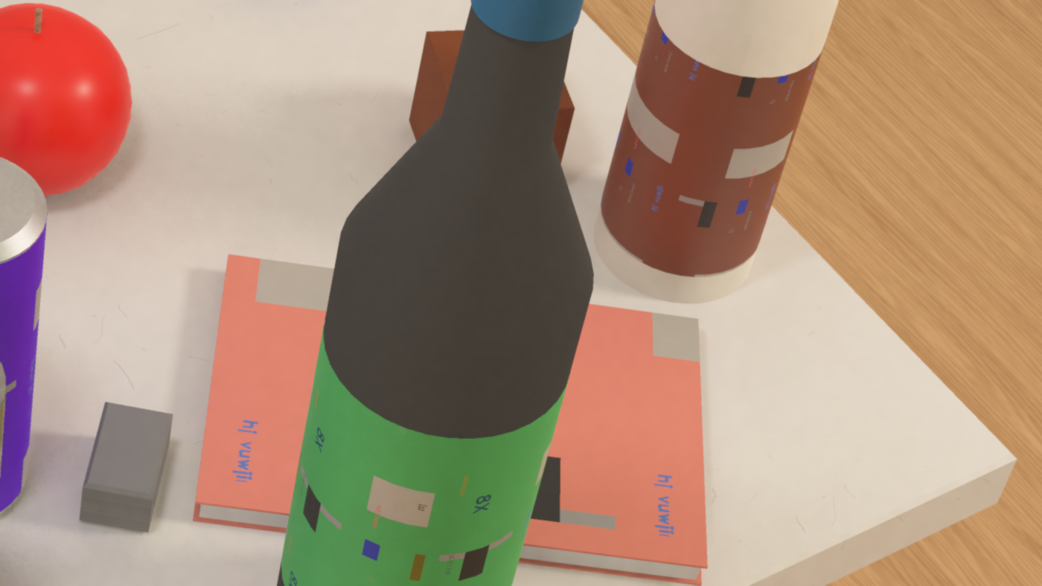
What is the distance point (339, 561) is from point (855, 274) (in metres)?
1.397

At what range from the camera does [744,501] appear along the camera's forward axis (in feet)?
3.377

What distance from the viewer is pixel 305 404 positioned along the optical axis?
101.0cm

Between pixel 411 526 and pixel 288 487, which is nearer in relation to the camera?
pixel 411 526

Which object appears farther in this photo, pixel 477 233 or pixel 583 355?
pixel 583 355

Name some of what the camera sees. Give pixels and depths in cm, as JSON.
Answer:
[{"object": "block", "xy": [126, 467], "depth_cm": 96.2}]

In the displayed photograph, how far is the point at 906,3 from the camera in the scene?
2491 millimetres

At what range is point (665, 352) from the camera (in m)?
1.061

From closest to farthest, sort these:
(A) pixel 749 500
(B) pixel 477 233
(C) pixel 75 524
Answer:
(B) pixel 477 233 → (C) pixel 75 524 → (A) pixel 749 500

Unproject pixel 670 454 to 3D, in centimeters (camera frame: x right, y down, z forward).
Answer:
(5.5, 5.9, 102.4)

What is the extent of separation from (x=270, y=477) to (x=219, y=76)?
22.3 centimetres

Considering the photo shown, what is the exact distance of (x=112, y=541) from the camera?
96.5 cm

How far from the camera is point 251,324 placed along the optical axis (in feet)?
3.391

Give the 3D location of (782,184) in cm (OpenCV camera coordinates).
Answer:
(21.4, -8.8, 229.0)

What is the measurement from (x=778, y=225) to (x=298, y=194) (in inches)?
7.72

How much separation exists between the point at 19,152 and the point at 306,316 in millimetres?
121

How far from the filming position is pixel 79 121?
1035 millimetres

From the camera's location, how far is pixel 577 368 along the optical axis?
104.7 cm
